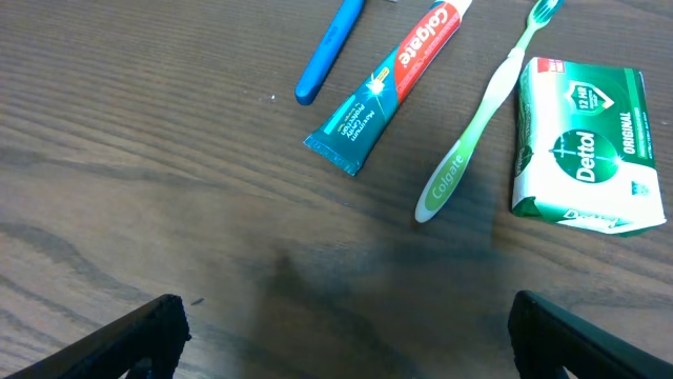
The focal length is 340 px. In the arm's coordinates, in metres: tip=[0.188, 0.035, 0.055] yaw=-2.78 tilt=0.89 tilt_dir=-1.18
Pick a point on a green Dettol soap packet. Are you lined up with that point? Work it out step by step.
Green Dettol soap packet: at (585, 180)
Going straight down, the gripper lands at: (340, 325)
Error right in the picture: about 0.109 m
Error up in the picture: about 0.059 m
Picture right, in the arm's axes = (cos(yaw), sin(yaw)) = (cos(-2.78), sin(-2.78)) = (-0.935, -0.354)
Picture up, in the arm's axes = (-sin(yaw), cos(yaw)) = (0.354, -0.935)
Move = error right * picture right + error up * picture up = 0.109 * (-0.935, -0.354) + 0.059 * (0.354, -0.935) = (-0.081, -0.094) m
Target = tip + move = (0.188, 0.035) + (-0.081, -0.094) = (0.107, -0.059) m
Distance to move = sqrt((-0.081)^2 + (-0.094)^2) = 0.124 m
Lined up (within 0.02 m)? 0.124 >= 0.02, so no
